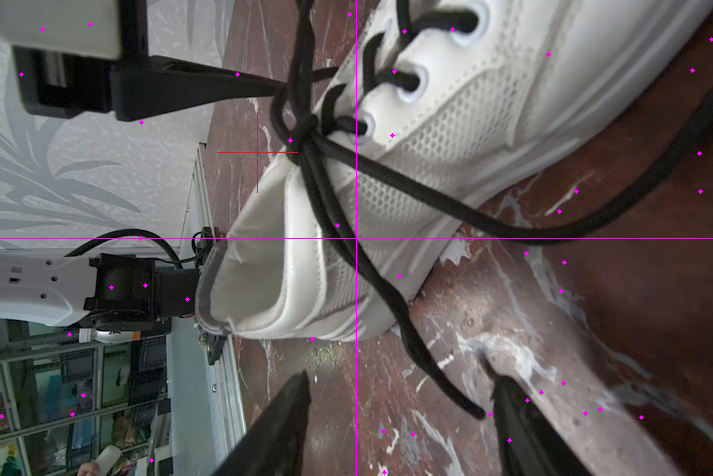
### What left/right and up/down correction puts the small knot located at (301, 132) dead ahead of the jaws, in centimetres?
left by 2.7 cm; up by 6.2 cm

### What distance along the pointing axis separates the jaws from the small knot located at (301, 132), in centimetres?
3.3 cm

